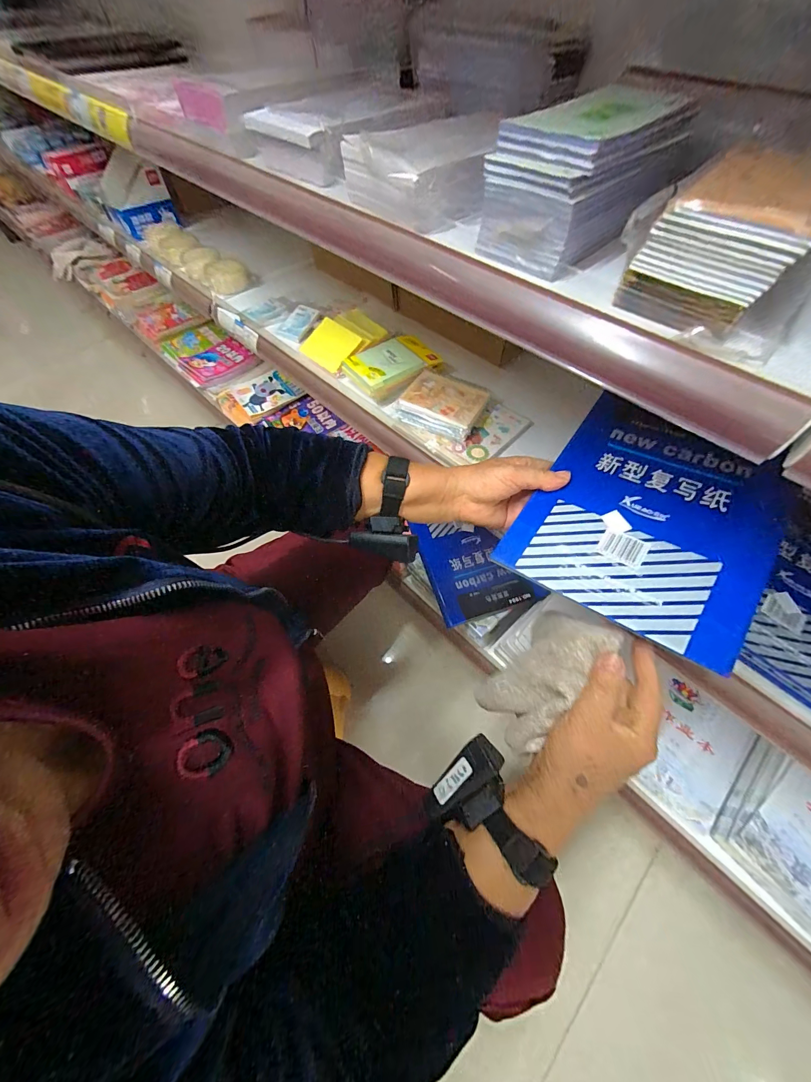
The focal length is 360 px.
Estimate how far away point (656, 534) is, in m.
0.324
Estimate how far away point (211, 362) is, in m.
1.091
